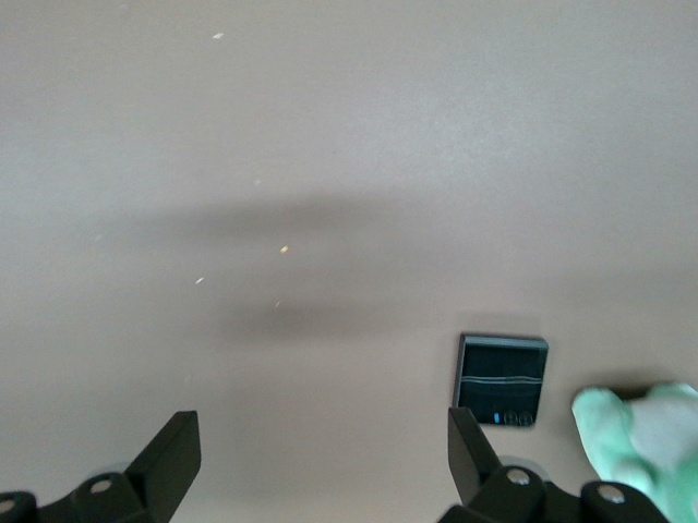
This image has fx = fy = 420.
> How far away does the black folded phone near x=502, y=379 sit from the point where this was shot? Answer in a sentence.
In camera coordinates, the black folded phone near x=502, y=379 has a depth of 37.1 centimetres.
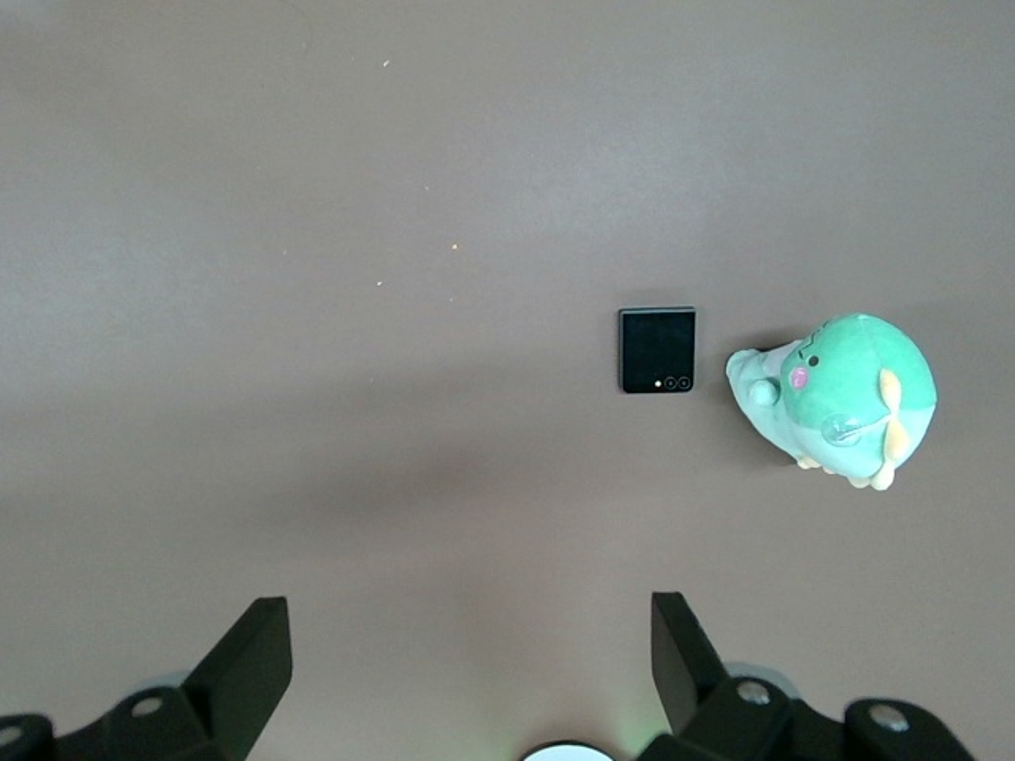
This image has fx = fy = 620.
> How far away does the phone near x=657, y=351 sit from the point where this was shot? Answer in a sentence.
In camera coordinates, the phone near x=657, y=351 has a depth of 60.1 centimetres.
